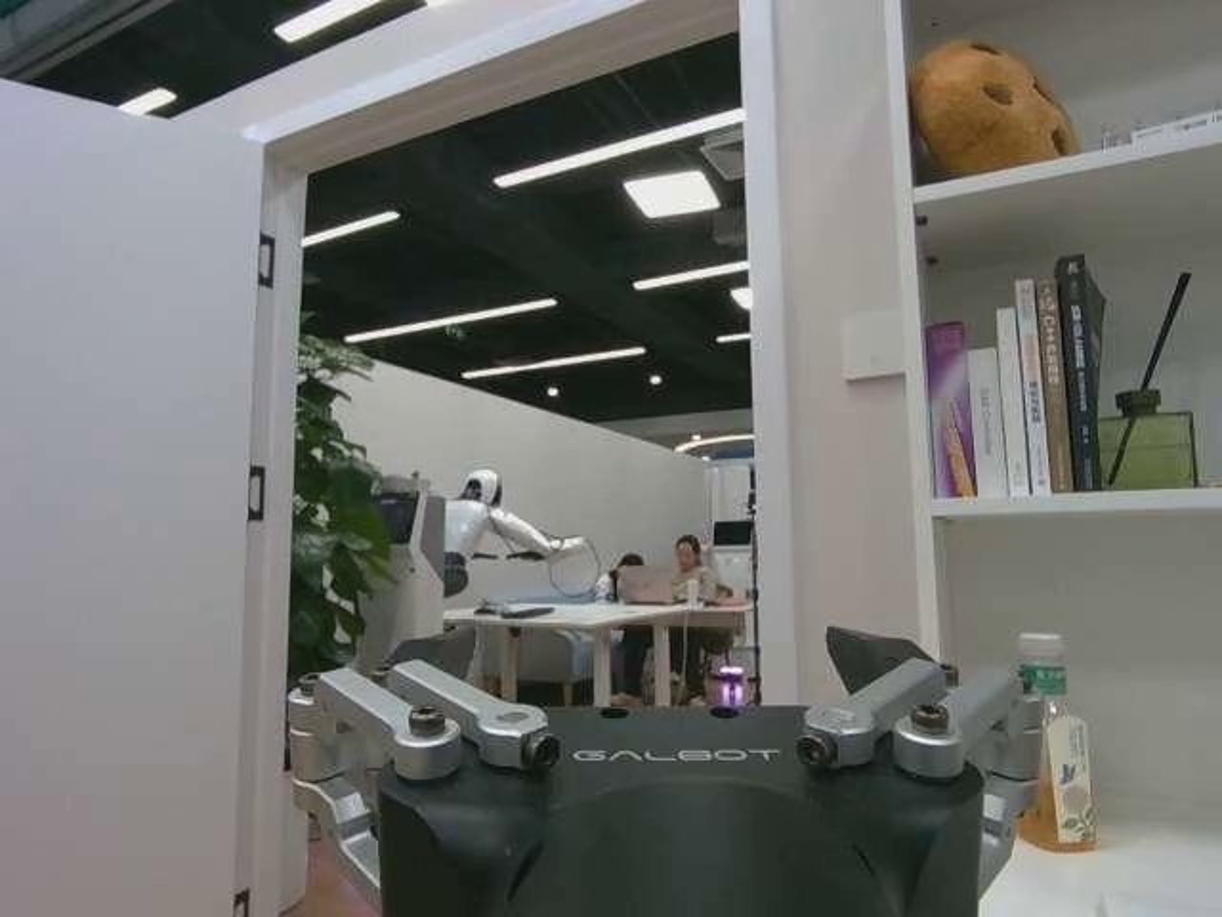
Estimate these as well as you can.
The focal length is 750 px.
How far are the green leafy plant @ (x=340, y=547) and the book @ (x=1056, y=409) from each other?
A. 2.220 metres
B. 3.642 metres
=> A
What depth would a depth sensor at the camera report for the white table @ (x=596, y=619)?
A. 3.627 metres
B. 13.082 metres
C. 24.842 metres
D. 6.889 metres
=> A
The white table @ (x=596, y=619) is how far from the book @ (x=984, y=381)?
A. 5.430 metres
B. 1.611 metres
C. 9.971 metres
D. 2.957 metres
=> D
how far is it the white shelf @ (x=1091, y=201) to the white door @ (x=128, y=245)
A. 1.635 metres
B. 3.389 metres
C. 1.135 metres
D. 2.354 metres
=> A
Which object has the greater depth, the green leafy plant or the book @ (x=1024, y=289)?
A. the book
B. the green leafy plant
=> B
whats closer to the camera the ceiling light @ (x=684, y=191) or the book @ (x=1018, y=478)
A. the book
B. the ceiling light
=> A
